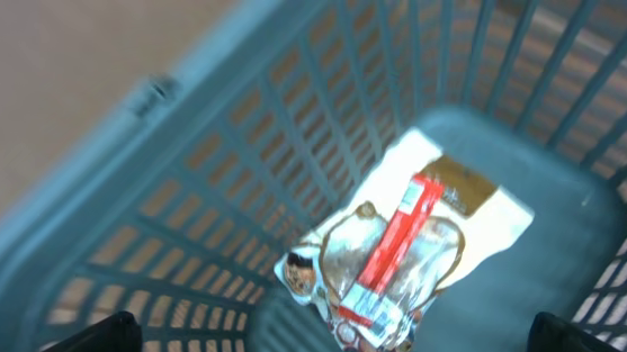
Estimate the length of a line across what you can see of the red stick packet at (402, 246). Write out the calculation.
True size ≈ 16.0 cm
Endpoints: (359, 323), (439, 183)
Size in the image = √((439 - 359)² + (323 - 183)²) = 161 px
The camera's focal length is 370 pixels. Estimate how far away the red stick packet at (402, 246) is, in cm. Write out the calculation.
Distance from the camera = focal length × true size / size in the image = 370 × 16.0 / 161 = 36.8 cm
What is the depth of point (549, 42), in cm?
28.3
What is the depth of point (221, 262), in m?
0.294
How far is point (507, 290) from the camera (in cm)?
34.1
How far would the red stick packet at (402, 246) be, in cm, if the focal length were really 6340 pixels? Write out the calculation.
Distance from the camera = focal length × true size / size in the image = 6340 × 16.0 / 161 = 630.1 cm
